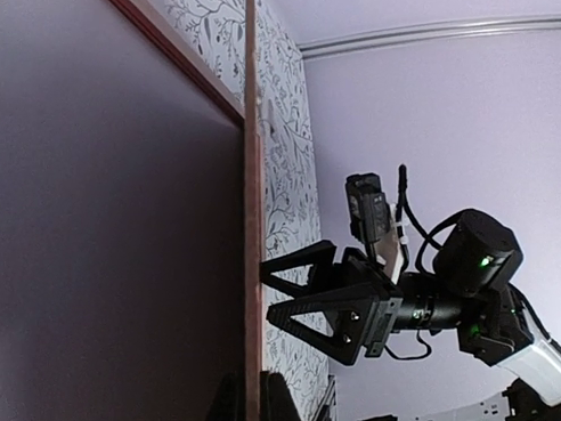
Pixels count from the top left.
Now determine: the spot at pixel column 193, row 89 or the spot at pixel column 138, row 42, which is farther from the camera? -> the spot at pixel column 193, row 89
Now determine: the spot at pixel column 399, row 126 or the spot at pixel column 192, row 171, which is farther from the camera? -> the spot at pixel column 399, row 126
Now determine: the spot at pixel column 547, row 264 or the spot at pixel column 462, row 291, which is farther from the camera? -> the spot at pixel column 547, row 264
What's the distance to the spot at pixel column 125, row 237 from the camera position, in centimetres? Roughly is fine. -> about 20 centimetres
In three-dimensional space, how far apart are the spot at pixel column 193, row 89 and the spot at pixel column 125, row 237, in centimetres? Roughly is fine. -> about 14 centimetres
